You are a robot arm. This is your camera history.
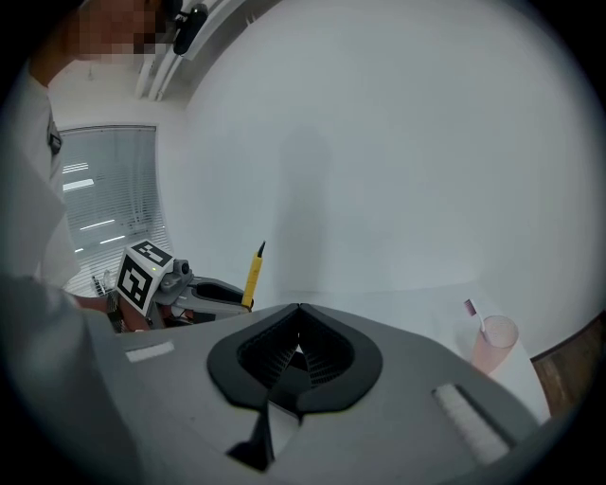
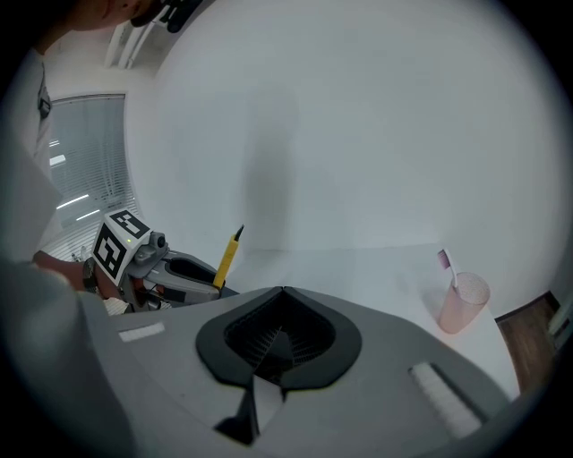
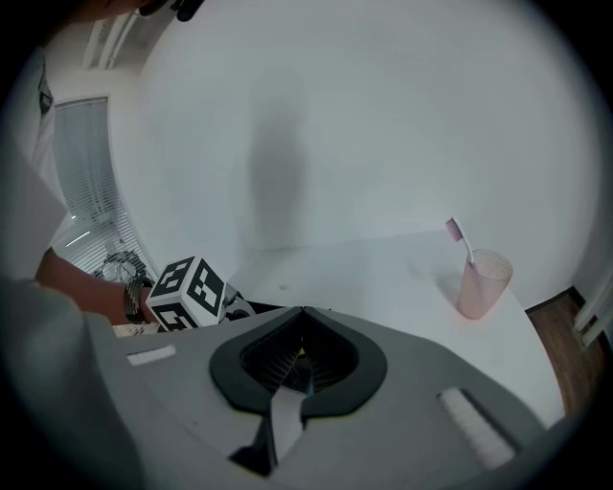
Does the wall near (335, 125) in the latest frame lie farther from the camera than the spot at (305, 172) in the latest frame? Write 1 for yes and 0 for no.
0
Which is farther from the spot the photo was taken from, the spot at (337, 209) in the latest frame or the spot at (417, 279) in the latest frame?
The spot at (337, 209) in the latest frame.
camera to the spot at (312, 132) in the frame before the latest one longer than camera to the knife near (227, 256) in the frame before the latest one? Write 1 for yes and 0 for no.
1
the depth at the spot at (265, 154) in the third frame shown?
16.7 inches.
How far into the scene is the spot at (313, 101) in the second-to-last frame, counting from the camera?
12.6 inches.
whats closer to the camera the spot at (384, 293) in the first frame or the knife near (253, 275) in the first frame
The knife near (253, 275) in the first frame.
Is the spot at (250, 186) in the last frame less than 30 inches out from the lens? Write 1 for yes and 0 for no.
1
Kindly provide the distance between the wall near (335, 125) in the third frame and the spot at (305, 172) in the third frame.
6.4 inches.
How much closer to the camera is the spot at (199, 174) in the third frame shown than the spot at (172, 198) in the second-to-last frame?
8.6 inches.
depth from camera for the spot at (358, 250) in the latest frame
17.4 inches.
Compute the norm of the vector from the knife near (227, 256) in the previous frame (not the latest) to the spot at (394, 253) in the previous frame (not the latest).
19.2 inches.
